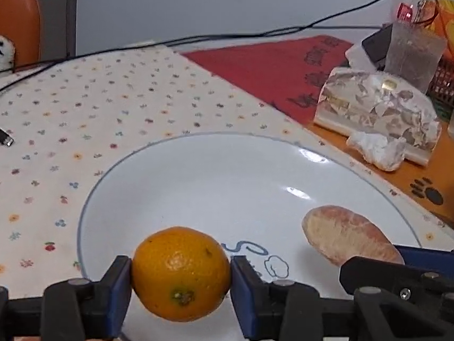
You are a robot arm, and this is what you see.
How wide is the small orange citrus at pixel (179, 268) where the fingers would close on it in mm? Leave out the unit.
Answer:
36
Check which of the small orange citrus at pixel (179, 268) and the white plate is farther from the camera.
Answer:
white plate
